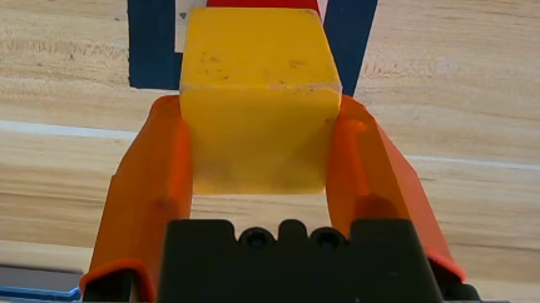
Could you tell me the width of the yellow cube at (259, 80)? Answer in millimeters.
41 mm
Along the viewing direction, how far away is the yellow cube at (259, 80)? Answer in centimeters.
12.6 cm
